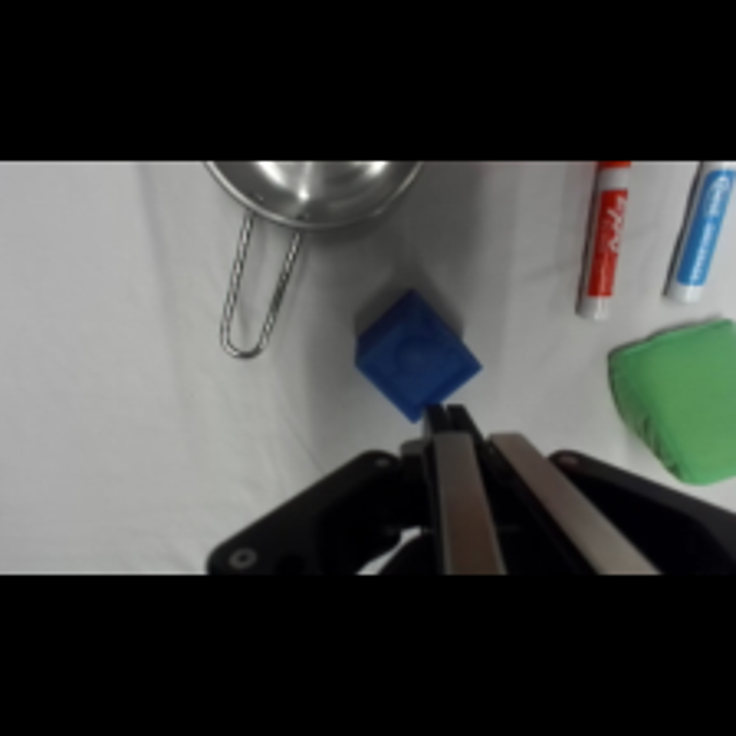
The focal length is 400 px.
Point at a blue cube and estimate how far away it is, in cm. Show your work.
Position in the image: (418, 349)
Edge pixels: (378, 390), (448, 325)
Size in pixels = sqrt((448 - 378)^2 + (390 - 325)^2) = 96 px
Physical size: about 5.8 cm
Distance from the camera = focal length * physical size / size in pixels = 400 * 5.8 / 96 = 24.2 cm
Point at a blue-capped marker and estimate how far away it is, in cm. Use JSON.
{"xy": [704, 231], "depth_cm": 25.6}
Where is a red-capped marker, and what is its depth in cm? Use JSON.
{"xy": [606, 238], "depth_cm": 25.7}
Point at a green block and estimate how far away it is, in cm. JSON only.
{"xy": [678, 399], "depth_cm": 27.2}
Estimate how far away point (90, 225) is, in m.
0.262
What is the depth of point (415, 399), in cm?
25.1
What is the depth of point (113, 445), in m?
0.313
